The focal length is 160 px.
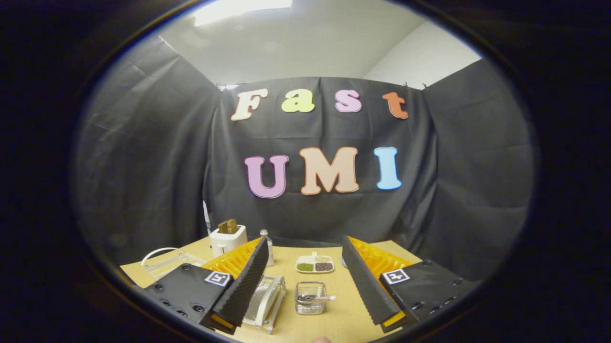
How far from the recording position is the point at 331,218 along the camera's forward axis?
0.919 metres

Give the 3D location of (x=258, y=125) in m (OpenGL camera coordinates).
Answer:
(-0.355, 0.441, -1.042)

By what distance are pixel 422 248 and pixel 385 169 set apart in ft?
2.498

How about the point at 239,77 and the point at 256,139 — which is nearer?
the point at 256,139

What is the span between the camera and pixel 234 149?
3.365 ft

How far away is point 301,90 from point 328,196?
957 mm

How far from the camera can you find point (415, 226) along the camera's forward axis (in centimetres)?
82.8

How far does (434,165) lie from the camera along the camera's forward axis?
0.867m

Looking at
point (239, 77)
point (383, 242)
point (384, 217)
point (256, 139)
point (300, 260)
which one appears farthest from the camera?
point (239, 77)

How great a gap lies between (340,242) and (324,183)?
441mm

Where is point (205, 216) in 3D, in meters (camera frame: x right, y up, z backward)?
(-0.768, -0.341, -0.966)

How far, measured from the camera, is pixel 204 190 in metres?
0.958

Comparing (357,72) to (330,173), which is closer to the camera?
(330,173)

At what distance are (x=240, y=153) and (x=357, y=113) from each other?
0.896 metres

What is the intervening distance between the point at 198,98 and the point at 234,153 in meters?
0.659

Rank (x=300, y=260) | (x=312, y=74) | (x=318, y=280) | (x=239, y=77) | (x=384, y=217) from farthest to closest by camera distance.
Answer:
(x=312, y=74) → (x=239, y=77) → (x=384, y=217) → (x=300, y=260) → (x=318, y=280)

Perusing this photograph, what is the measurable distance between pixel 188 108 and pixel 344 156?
1.201 m

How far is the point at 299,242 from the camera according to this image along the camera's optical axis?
0.919 metres

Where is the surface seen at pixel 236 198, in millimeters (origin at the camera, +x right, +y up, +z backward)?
(-488, -162, -979)

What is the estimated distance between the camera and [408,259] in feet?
1.651

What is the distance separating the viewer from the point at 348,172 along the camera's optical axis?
0.949m

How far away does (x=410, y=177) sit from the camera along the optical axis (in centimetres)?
88.4

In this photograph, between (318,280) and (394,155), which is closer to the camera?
(318,280)
